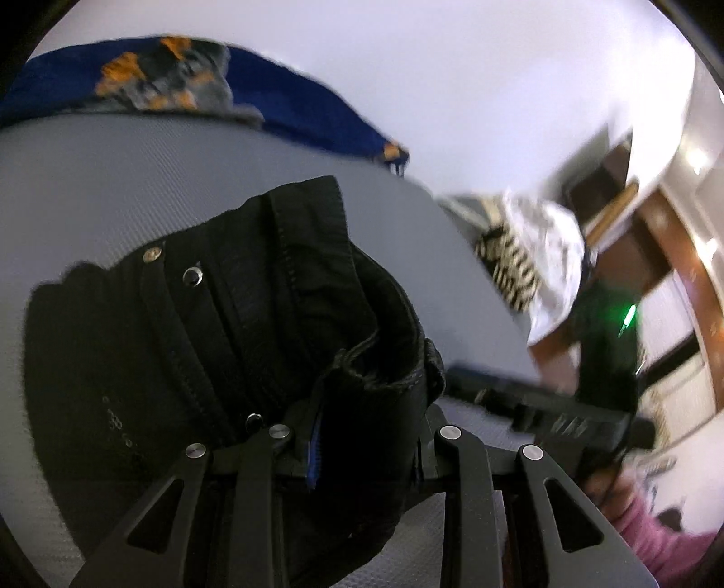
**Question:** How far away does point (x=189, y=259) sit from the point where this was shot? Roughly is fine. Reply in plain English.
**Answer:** Point (x=189, y=259) is at a depth of 12 centimeters.

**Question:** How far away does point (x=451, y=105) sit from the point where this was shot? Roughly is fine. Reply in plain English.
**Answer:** Point (x=451, y=105) is at a depth of 53 centimeters.

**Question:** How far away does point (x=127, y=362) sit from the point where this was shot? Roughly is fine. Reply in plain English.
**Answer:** Point (x=127, y=362) is at a depth of 10 centimeters.

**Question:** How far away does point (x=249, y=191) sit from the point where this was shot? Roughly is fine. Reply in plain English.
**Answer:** Point (x=249, y=191) is at a depth of 28 centimeters.

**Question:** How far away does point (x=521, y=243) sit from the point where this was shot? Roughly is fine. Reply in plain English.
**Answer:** Point (x=521, y=243) is at a depth of 87 centimeters.

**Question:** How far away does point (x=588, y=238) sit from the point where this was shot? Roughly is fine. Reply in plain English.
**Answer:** Point (x=588, y=238) is at a depth of 112 centimeters.

